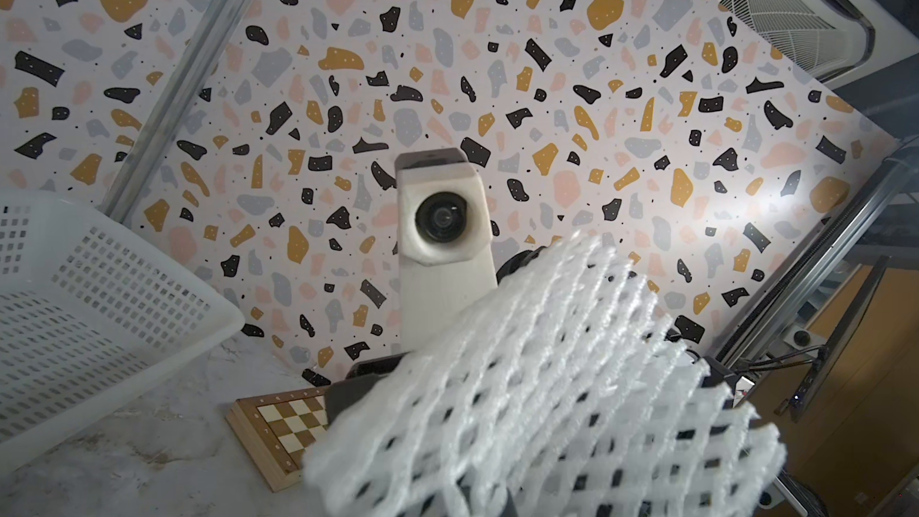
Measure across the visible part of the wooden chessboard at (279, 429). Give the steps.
True span ≈ 12.5 cm
Edge pixels: (274, 393), (288, 486)
Span in the image = sqrt((288 - 274)^2 + (486 - 393)^2) = 94 px
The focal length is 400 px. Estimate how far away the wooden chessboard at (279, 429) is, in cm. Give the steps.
Depth = focal length * true span / span in the image = 400 * 12.5 / 94 = 53.2 cm
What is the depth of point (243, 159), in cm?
69.4
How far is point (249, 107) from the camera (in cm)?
68.3
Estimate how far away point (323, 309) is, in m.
0.727
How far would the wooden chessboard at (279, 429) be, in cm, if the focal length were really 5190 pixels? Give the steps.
Depth = focal length * true span / span in the image = 5190 * 12.5 / 94 = 690.2 cm
